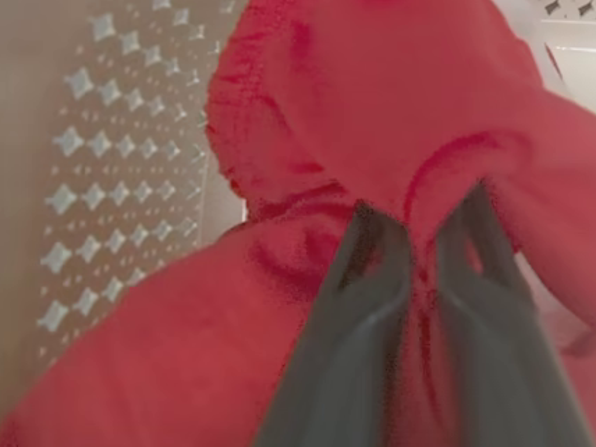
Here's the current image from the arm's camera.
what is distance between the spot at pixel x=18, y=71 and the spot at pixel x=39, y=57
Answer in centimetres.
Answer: approx. 0.6 cm
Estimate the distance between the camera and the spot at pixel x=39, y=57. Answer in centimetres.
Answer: approx. 14.7 cm
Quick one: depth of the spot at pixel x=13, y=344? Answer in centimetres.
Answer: approx. 15.7 cm
